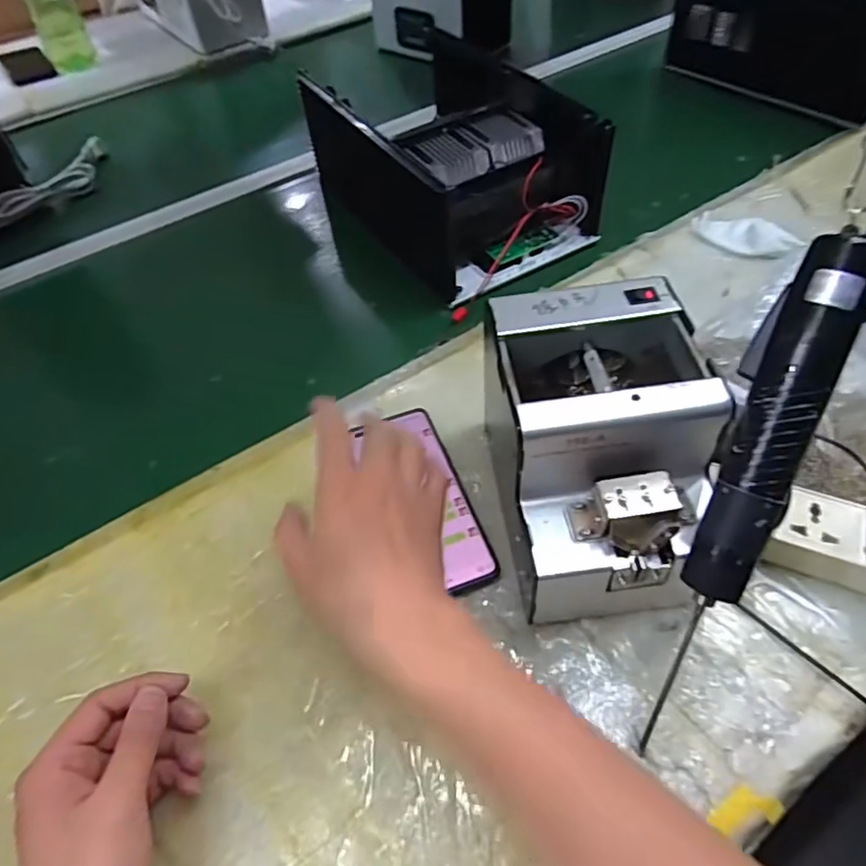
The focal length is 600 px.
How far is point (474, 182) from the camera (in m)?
0.630
